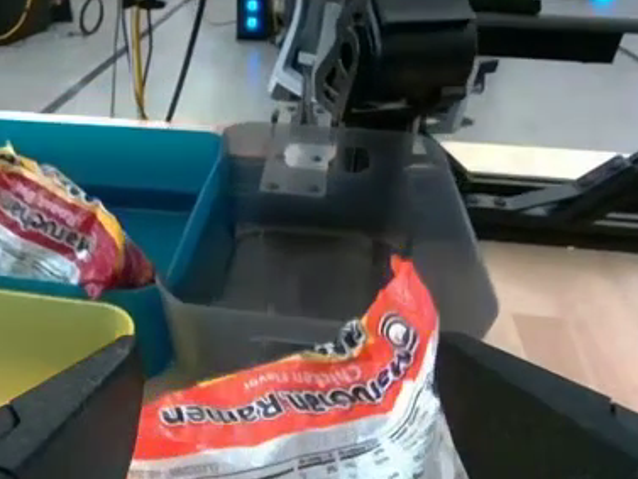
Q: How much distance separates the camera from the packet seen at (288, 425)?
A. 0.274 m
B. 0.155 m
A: B. 0.155 m
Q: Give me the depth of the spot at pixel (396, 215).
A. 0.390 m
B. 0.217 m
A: A. 0.390 m
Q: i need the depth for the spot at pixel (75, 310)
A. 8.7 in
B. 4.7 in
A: A. 8.7 in
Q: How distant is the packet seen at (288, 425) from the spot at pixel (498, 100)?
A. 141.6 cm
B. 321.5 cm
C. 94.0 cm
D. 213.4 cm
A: B. 321.5 cm
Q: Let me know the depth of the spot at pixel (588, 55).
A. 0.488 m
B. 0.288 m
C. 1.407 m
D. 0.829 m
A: D. 0.829 m
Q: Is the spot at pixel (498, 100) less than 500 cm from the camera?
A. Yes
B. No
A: A. Yes
